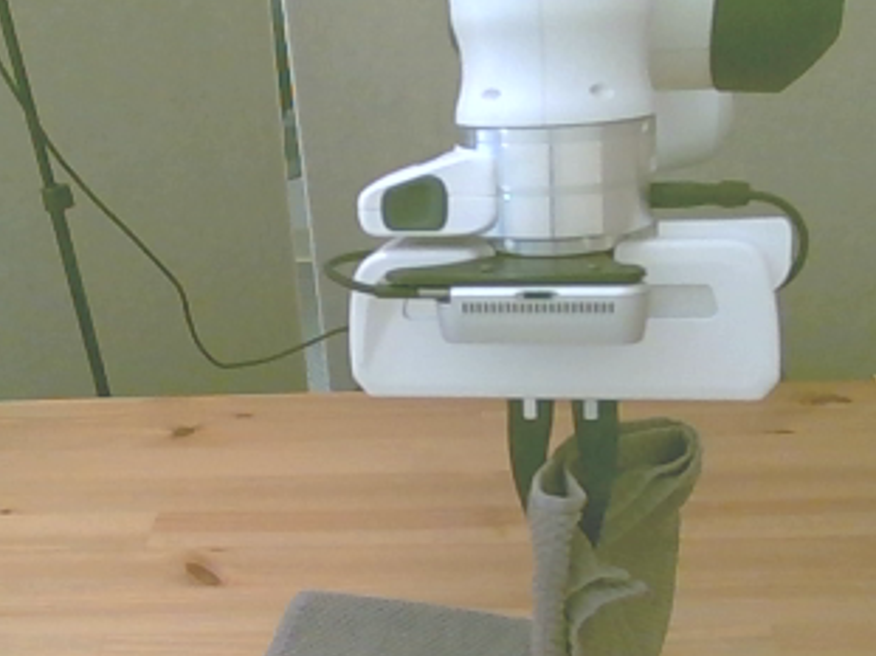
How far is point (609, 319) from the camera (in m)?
0.491
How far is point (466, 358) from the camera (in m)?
0.514
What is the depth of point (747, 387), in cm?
48.9
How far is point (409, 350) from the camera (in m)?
0.519
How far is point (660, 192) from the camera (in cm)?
47.7
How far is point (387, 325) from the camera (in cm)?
51.6
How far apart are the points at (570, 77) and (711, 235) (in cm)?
9.1
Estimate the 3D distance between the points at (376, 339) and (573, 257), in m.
0.104
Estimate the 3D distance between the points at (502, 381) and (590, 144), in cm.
11.9
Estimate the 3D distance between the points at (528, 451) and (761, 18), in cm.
22.1
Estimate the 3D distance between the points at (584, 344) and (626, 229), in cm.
5.5
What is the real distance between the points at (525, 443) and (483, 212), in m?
0.120
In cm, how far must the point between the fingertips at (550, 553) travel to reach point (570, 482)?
4.7
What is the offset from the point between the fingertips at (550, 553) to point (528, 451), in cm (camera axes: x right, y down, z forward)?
-1.4, -5.2, -3.0
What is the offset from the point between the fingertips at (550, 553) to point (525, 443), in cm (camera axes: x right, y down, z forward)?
-1.6, -5.6, -3.2
